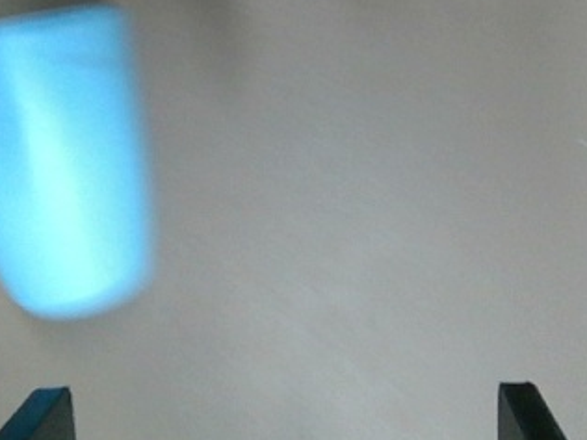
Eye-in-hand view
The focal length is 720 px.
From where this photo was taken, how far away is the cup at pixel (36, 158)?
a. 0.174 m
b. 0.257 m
b
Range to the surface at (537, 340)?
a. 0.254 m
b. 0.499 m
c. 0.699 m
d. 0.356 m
d
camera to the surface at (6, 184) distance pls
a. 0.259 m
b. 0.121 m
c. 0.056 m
a
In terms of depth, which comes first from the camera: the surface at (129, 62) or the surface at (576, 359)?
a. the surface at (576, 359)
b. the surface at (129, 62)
b
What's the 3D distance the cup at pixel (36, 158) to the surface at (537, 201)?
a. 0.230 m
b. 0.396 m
a
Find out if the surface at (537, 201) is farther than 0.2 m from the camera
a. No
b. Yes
b
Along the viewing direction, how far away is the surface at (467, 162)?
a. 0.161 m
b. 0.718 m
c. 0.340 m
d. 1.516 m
c
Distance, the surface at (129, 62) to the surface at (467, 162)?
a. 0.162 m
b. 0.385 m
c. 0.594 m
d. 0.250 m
a
